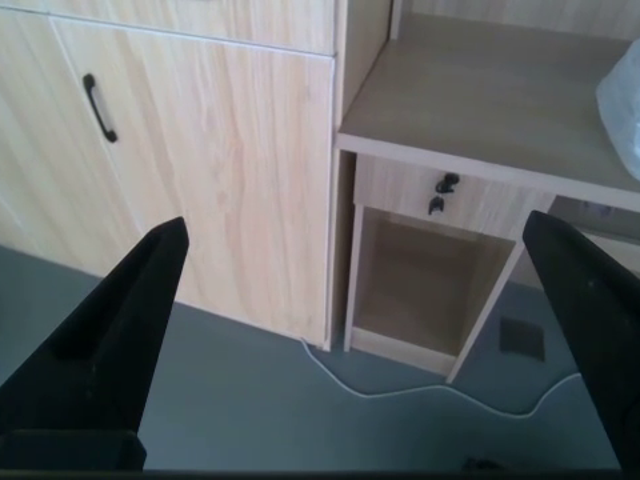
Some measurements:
(1) Any idea how far the grey floor at (220, 400) is from pixel (434, 372)? I need it in inches. Digits only.
Solution: 21.0
(2) Which one is more distant from the lens: the cabinet doors at (207, 174) or the grey floor at (220, 400)?
Solution: grey floor
(3) I need the actual distance from pixel (404, 22) to the cabinet doors at (207, 174), not the on-screen one. I need it in inches. Digits only.
Solution: 19.4
(4) How far does pixel (434, 372) lie from the point of view of this shot? I need it in inches. Digits only.
Solution: 43.5
(5) between pixel (608, 271) and pixel (16, 347) which is further from camera
Solution: pixel (16, 347)
(6) Looking at this photo, what's the depth of pixel (404, 22)? I need it in inches. Digits only.
Solution: 34.3
(7) Depth reading at pixel (308, 344)? I need it in inches. Digits only.
Solution: 45.2
(8) How far does the camera sit from pixel (236, 143)? I need it in inches. Digits only.
Solution: 27.6
